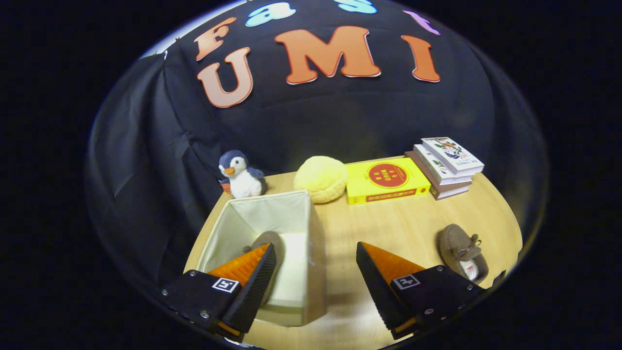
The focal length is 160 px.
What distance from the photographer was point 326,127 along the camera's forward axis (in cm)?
61.3

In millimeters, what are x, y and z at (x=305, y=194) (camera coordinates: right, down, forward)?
(-17, 28, 288)

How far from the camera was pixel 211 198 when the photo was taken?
844 mm

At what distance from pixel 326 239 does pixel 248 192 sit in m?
0.32

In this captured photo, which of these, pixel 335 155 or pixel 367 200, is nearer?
pixel 367 200

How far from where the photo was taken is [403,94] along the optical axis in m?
0.47

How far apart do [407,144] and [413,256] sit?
1.832 ft

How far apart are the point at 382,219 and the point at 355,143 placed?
40.4 cm

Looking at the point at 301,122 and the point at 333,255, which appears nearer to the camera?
the point at 333,255

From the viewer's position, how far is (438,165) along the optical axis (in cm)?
40.7

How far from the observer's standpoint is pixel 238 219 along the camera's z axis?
13.19 inches

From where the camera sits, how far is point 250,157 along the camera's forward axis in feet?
2.47

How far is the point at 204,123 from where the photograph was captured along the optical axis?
2.081ft

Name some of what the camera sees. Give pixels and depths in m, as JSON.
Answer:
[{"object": "open cream fabric storage box", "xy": [296, 214], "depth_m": 0.330}, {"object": "yellow round plush", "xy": [320, 179], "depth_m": 0.416}, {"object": "plush penguin", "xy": [240, 176], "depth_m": 0.494}, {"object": "yellow book", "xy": [386, 181], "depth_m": 0.449}]

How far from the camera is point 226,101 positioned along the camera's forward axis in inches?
21.57

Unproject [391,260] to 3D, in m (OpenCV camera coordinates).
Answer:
(0.058, 0.069, 0.097)

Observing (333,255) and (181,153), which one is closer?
(333,255)

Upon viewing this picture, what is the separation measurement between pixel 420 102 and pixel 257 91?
2.226 ft
